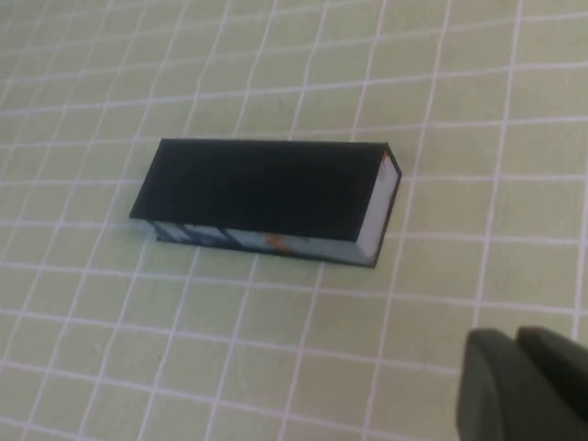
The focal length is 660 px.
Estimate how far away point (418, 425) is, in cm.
35.9
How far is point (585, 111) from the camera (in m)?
0.39
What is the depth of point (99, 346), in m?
0.47
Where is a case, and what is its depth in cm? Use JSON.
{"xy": [263, 187], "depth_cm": 42.3}
